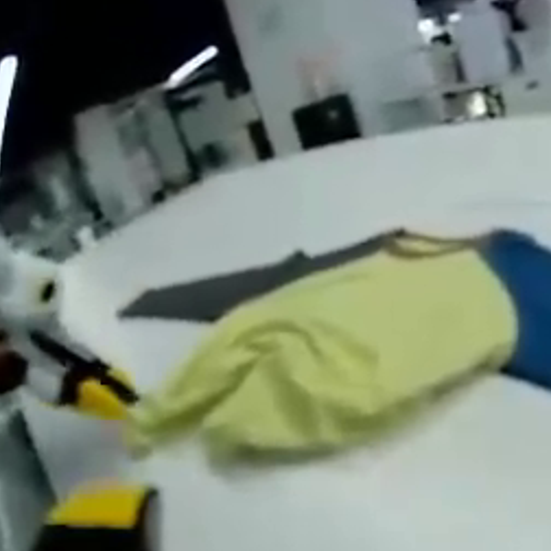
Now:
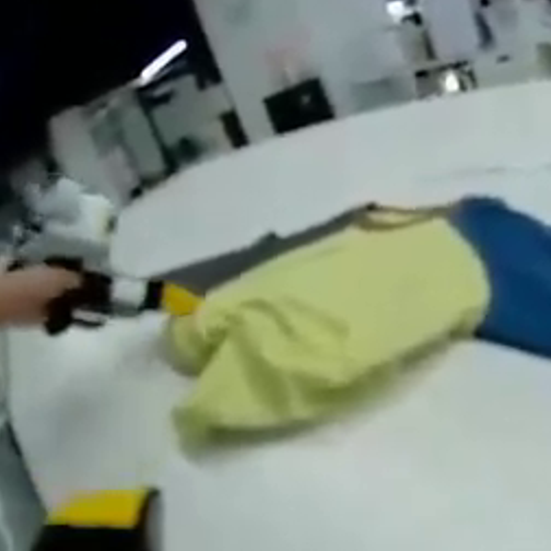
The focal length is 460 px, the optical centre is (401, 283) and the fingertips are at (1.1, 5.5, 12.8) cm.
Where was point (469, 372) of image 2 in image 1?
[494, 407]
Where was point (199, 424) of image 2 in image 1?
[227, 442]
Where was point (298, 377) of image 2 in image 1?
[330, 405]
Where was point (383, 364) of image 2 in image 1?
[412, 395]
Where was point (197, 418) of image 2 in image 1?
[226, 436]
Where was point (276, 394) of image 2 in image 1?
[305, 419]
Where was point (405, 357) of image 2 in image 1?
[434, 389]
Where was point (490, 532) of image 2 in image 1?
out of view
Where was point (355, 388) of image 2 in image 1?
[384, 417]
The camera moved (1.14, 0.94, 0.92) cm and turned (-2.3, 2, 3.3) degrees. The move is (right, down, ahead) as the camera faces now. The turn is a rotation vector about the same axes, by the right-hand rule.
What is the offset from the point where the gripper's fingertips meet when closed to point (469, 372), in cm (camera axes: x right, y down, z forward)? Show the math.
Match in image 1: (494, 407)
Lens distortion: too large to triangulate
Depth by eye ≈ 27.3 cm
Right of the camera = (x − centre x) × depth / focal length = (469 − 401) × 27.3 / 460 = 4.0 cm
Down from the camera = (y − centre y) × depth / focal length = (372 − 283) × 27.3 / 460 = 5.3 cm
From the fingertips = (right, down, depth) − fingertips = (4.0, 5.3, 27.3) − (1.1, 5.5, 12.8) = (2.9, -0.2, 14.5) cm
Is that point where the fingertips would close? no
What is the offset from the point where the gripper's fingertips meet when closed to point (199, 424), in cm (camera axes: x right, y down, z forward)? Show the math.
Match in image 1: (227, 442)
Lens distortion: too large to triangulate
Depth by eye ≈ 28.1 cm
Right of the camera ≈ -13.7 cm
Down from the camera ≈ 9.6 cm
From the fingertips = (right, down, depth) − fingertips = (-13.7, 9.6, 28.1) − (1.1, 5.5, 12.8) = (-14.8, 4.1, 15.3) cm
Is that point where the fingertips would close? no
